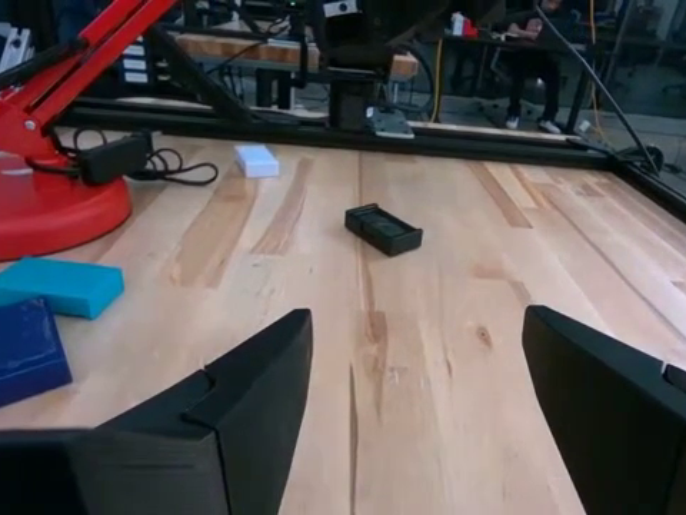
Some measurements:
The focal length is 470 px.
What's the lateral misalignment of the black block relative to the jaws, in millimeters? Return JSON. Use signs: + is right.

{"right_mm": -13}

The black block: how far in front of the fingers, along the direction the hand points, in millimeters? Return JSON.

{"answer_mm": 271}

